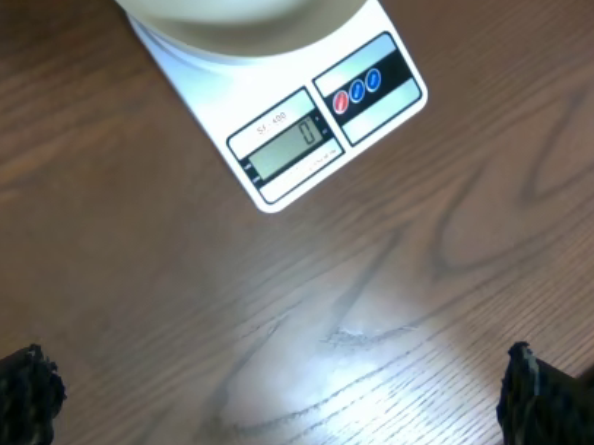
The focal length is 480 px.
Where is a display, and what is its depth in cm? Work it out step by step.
Location: (301, 136)
Edges: (255, 169), (316, 127)
Span in pixels = sqrt((316 - 255)^2 + (169 - 127)^2) = 74 px
Physical span: about 5.2 cm
Distance = focal length * physical span / span in pixels = 480 * 5.2 / 74 = 33.7 cm
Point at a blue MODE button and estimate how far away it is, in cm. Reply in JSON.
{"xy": [372, 80], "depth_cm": 33.6}
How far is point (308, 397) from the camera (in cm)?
35.4
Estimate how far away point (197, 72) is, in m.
0.31
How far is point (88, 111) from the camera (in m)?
0.32
